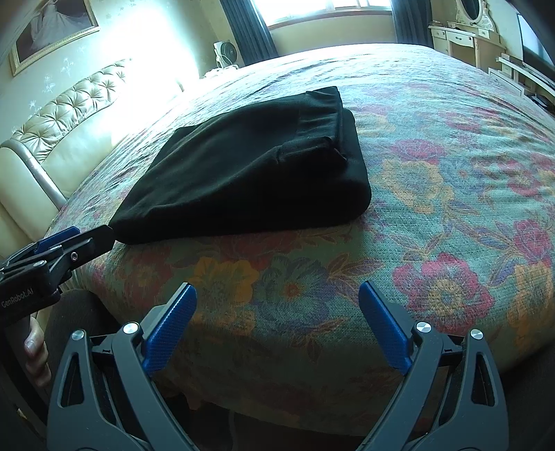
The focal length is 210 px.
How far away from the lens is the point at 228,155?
0.742 feet

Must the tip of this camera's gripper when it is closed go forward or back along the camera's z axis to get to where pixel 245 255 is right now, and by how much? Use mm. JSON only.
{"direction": "forward", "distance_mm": 59}

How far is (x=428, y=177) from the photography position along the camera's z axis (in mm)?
175

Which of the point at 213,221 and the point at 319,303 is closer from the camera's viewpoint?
the point at 319,303

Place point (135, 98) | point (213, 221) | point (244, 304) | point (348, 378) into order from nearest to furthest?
point (348, 378) < point (244, 304) < point (213, 221) < point (135, 98)

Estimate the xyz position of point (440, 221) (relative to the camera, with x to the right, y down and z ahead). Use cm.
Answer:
(14.1, -0.2, 14.2)

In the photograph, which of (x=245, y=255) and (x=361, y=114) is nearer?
(x=245, y=255)

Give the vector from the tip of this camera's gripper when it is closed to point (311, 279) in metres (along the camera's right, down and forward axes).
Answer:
(0.026, 0.004, 0.024)

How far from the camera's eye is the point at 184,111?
0.812 m

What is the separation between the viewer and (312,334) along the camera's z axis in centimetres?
12.7

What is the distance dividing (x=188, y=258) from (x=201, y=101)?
35.81 inches

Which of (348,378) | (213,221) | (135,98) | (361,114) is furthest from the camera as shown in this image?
(135,98)

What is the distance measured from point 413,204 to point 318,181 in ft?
0.301

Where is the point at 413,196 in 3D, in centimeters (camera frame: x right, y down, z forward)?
(13.0, -2.6, 16.8)

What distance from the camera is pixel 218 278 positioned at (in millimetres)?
181

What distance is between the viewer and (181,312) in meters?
0.092

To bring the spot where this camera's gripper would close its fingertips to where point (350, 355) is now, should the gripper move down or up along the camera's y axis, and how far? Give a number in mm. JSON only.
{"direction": "down", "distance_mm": 48}

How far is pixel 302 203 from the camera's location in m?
0.177

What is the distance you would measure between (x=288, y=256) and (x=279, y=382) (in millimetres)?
103

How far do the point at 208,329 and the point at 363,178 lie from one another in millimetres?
178

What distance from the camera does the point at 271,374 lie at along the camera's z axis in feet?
0.430

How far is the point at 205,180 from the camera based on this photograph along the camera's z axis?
0.714ft

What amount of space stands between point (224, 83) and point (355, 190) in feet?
4.045

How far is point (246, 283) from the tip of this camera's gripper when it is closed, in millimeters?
48

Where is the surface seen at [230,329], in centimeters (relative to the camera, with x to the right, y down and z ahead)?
(-3.4, 8.1, 14.7)

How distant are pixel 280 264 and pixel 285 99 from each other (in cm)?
21.3

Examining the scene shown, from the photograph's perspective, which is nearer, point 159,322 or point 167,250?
point 159,322
